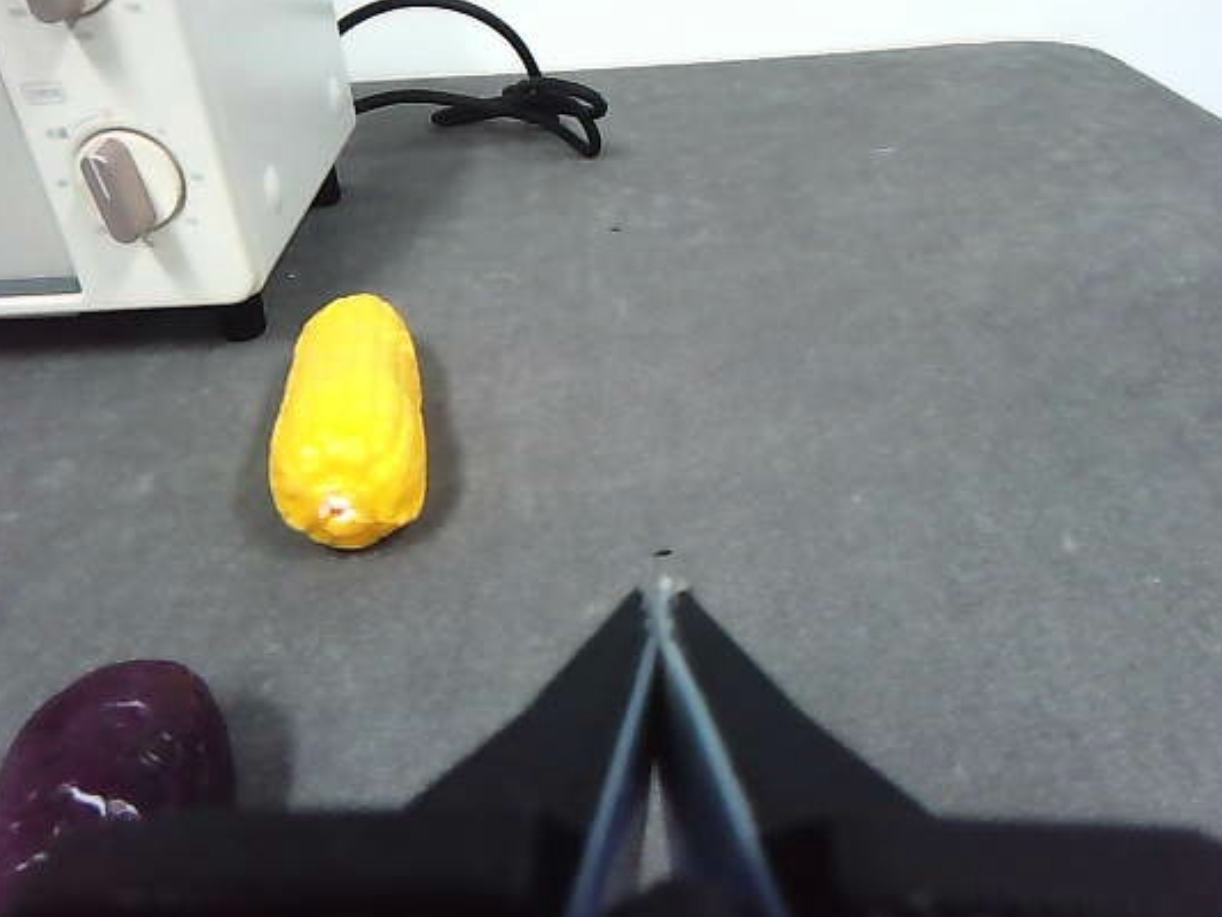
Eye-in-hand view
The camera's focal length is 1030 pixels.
Do you know how wide the yellow corn is?
4.5 centimetres.
Report the depth value at the yellow corn.
30.5 centimetres.
Quick one: depth of the grey desk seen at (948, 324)?
42.9 centimetres.
Estimate, in the real 3D scene, the distance from the yellow corn seen at (349, 427) to the grey desk.
24.7 centimetres.
how far is it the oven seen at (120, 88) to the purple vegetable seen at (97, 759)
23.9 centimetres.
